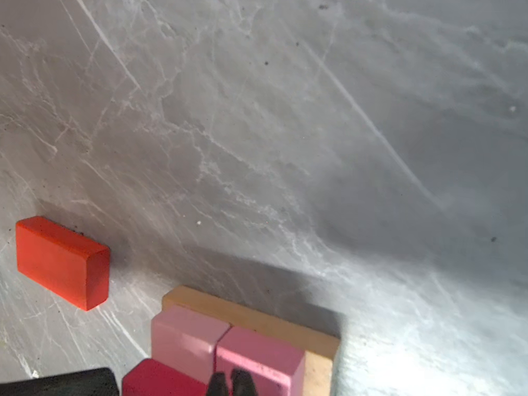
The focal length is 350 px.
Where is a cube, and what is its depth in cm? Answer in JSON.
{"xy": [61, 259], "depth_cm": 18.4}
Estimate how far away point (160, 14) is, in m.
0.151
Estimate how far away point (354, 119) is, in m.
0.119
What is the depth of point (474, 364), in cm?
11.2
